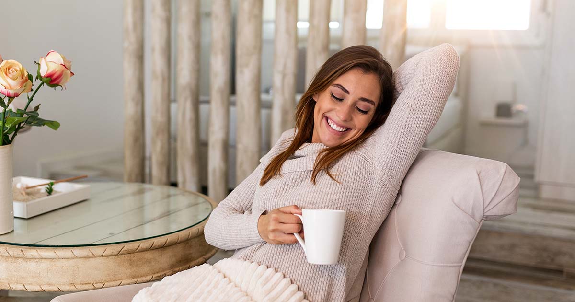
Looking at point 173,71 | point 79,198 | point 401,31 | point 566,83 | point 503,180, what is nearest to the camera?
point 503,180

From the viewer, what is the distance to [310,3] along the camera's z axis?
2.49m

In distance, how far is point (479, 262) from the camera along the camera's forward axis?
8.84 ft

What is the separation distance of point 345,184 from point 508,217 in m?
1.83

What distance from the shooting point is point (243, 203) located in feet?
4.65

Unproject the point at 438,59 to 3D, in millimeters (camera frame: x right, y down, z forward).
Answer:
(349, -213, 1251)

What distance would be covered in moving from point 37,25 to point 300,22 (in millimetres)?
2216

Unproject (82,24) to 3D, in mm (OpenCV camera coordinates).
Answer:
(-1429, -881, 3768)

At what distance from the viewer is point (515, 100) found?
4.49 metres

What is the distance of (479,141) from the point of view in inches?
181

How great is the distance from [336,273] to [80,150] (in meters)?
3.19

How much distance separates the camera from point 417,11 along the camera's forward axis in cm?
469

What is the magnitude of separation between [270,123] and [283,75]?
1.42 feet

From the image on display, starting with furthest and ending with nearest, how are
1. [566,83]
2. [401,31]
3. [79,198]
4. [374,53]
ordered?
[566,83], [401,31], [79,198], [374,53]

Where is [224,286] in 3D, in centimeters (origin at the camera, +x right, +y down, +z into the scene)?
(-13, 29, 114)

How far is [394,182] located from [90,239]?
777 millimetres

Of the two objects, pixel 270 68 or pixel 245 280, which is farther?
pixel 270 68

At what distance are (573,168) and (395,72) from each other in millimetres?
2174

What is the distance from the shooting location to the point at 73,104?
373 cm

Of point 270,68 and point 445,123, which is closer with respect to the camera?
point 445,123

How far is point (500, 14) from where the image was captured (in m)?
4.49

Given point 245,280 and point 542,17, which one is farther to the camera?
point 542,17

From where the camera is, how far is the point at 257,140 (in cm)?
270
